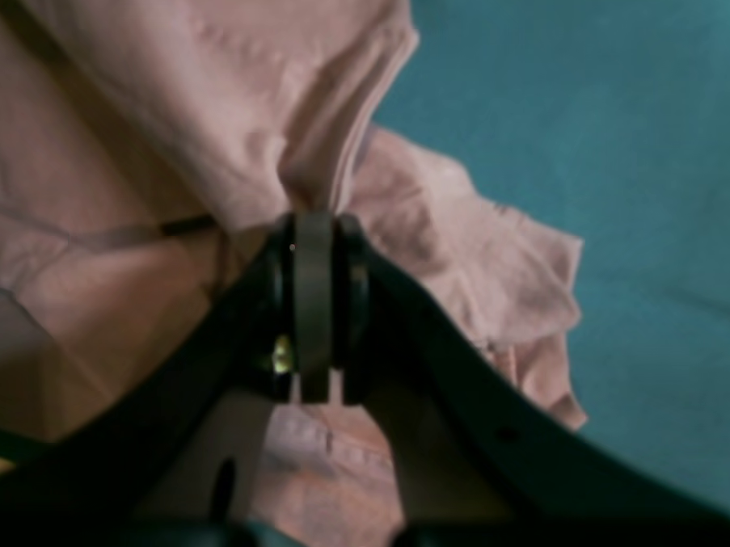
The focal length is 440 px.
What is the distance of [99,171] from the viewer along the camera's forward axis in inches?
7.10

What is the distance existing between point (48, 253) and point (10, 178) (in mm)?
37

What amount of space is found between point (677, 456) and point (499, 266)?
12.6 centimetres

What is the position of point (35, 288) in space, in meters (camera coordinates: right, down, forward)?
(-0.142, 0.007, 0.178)

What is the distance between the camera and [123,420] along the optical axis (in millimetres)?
57

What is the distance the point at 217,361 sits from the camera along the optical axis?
70mm

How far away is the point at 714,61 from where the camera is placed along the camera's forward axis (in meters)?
0.184

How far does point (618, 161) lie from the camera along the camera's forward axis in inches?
7.37

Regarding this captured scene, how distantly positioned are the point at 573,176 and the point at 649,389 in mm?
96

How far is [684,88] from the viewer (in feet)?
0.606

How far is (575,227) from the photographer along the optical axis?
190mm

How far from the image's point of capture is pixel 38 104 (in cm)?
17.9

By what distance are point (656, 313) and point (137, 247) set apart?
0.221 meters

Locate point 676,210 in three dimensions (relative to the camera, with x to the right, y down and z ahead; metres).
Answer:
(0.125, -0.026, 0.190)

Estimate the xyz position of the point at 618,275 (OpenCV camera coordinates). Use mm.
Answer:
(104, 1, 192)

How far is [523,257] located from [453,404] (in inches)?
4.48

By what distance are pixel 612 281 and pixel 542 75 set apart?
8.9 cm

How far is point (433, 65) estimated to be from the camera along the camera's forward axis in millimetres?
182
